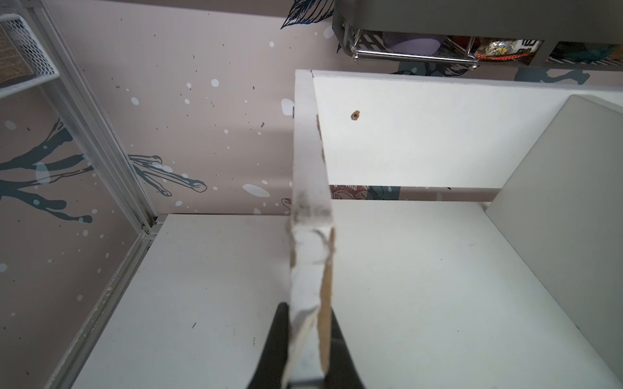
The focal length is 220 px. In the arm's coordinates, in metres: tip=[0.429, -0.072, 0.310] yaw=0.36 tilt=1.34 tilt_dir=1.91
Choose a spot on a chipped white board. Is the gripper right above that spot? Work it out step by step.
Chipped white board: at (438, 131)
Going straight down, the gripper lands at: (308, 313)
Error right in the image ≈ 0.088 m
Error up in the image ≈ 0.100 m
Image right, in the arm's axes = (cos(yaw), sin(yaw)) = (cos(0.36), sin(0.36)) = (0.936, 0.352)
Image up, in the arm's axes = (-sin(yaw), cos(yaw)) = (-0.352, 0.936)
Move = error right × image right + error up × image up = 0.088 × (0.936, 0.352) + 0.100 × (-0.352, 0.936) = (0.047, 0.125) m
Goal = tip + move = (0.429, -0.072) + (0.047, 0.125) = (0.476, 0.053) m
Distance to move = √(0.047² + 0.125²) = 0.134 m
Lined up (within 0.02 m)? 0.134 ≥ 0.02, so no
